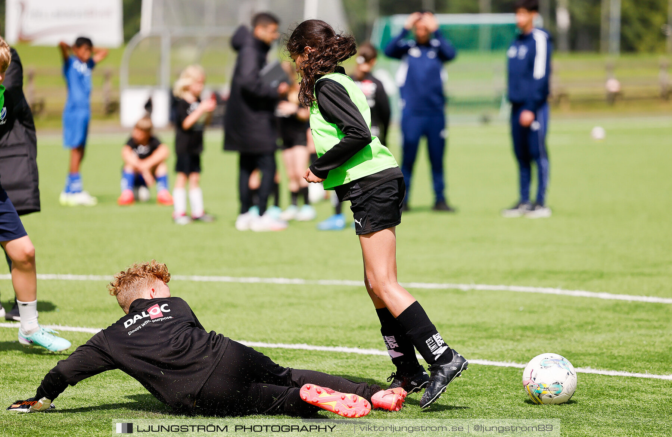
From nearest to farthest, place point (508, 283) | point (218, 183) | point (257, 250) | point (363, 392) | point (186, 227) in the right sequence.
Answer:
point (363, 392) < point (508, 283) < point (257, 250) < point (186, 227) < point (218, 183)

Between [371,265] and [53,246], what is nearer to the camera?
[371,265]

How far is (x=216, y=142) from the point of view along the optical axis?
151 ft

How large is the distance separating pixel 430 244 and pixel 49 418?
413 inches

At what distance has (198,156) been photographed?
20.1 meters

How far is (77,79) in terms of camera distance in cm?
2397

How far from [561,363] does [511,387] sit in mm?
457

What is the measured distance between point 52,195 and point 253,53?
8094mm

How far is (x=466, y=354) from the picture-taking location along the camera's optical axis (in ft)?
31.7

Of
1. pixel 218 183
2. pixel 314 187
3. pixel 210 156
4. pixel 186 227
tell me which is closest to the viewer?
pixel 186 227

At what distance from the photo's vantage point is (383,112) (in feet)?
62.3

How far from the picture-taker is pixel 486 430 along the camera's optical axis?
6918mm

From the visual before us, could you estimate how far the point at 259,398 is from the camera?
7250mm

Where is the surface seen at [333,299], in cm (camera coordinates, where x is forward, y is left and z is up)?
(1248, 2, -64)

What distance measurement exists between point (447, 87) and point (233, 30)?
8679 mm

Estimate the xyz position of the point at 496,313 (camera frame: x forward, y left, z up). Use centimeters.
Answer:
(1166, -119, -71)

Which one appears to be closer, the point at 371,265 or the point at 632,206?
the point at 371,265

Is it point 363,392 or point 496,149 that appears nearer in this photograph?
point 363,392

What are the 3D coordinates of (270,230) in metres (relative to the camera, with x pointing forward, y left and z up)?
(19.30, 0.81, -0.15)

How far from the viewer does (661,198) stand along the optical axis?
24187 millimetres

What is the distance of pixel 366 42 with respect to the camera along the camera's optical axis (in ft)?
66.8

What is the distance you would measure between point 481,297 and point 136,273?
564 centimetres

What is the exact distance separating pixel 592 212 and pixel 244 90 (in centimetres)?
595
